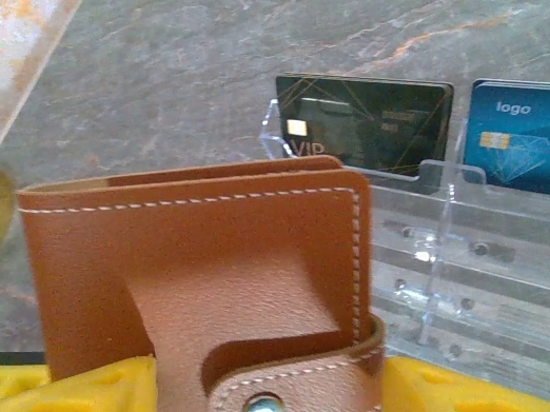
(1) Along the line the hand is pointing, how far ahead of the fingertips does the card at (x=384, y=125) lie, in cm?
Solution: ~12.7 centimeters
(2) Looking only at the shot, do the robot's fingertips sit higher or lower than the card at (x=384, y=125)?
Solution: Lower
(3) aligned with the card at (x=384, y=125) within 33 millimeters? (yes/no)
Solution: No
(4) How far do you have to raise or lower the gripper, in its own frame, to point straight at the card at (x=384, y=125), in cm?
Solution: Up: 2.8 centimeters
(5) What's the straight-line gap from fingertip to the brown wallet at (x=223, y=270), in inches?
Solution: ~1.1 inches
